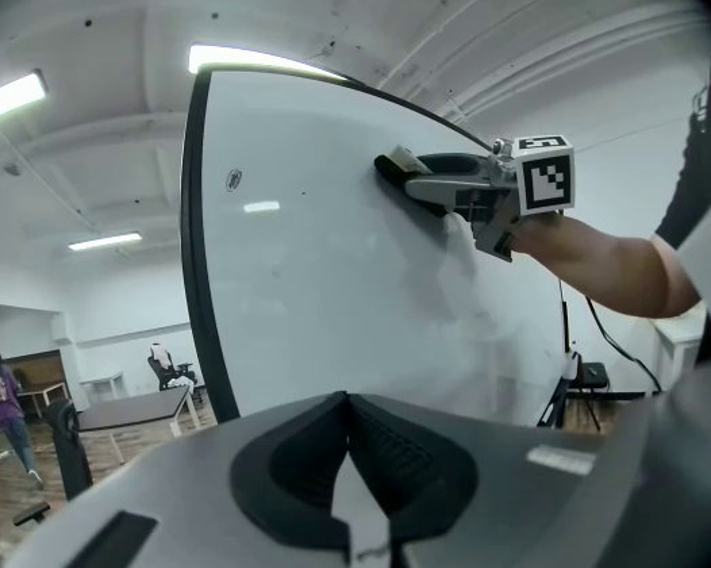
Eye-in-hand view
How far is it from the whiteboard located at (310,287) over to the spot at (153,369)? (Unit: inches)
Roughly 188.2 inches.
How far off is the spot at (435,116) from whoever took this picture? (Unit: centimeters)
Maybe 37.7 centimeters.
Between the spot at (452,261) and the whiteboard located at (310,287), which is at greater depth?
The spot at (452,261), by depth.
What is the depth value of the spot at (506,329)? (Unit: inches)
Roughly 14.3 inches from the viewpoint.
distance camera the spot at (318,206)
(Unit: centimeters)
Depth: 20.8 centimeters.
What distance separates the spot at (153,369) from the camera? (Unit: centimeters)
It's about 263.5 centimeters away.
